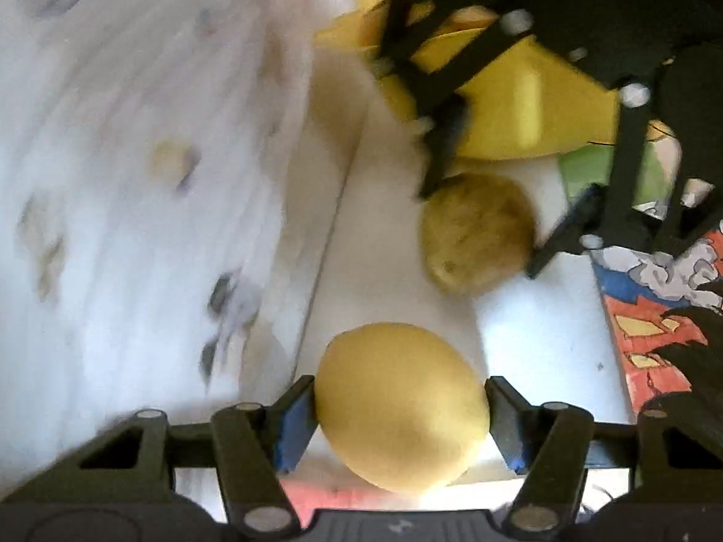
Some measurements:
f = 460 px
How far away does the speckled lemon at x=402, y=408 sit from the point where this was shot? Measure in metres. 0.122m
gripper aperture needed for the speckled lemon at x=402, y=408? Measure in metres. 0.050m
